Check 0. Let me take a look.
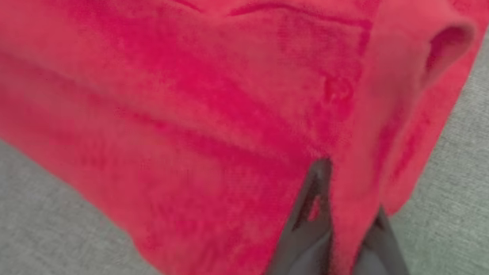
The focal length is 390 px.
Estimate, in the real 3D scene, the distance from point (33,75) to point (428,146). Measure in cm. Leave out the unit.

16.0

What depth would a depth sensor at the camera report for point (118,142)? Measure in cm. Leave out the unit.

16.4

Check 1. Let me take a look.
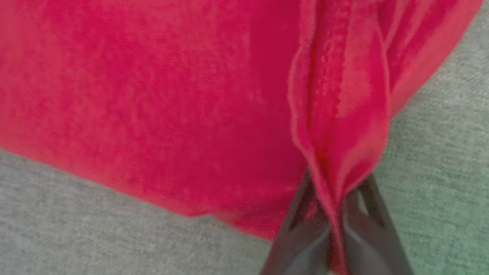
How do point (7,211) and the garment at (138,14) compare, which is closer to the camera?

garment at (138,14)

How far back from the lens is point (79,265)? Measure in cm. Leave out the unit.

12.2

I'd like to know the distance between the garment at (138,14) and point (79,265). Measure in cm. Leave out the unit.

7.1

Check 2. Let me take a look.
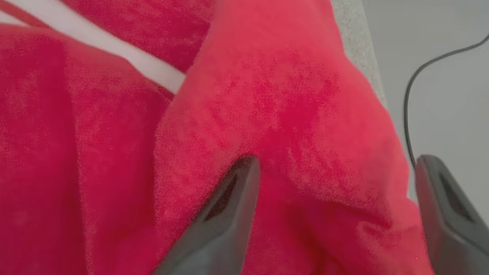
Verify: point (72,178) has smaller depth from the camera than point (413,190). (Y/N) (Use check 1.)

N

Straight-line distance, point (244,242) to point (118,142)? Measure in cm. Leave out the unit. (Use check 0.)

6.3

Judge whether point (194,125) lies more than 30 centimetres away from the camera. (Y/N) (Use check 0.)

N

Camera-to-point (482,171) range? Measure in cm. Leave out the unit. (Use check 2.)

67.6

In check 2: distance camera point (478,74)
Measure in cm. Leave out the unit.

73.4

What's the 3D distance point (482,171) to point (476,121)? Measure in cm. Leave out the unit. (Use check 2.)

10.0

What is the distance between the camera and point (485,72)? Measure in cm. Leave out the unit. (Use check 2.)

74.2

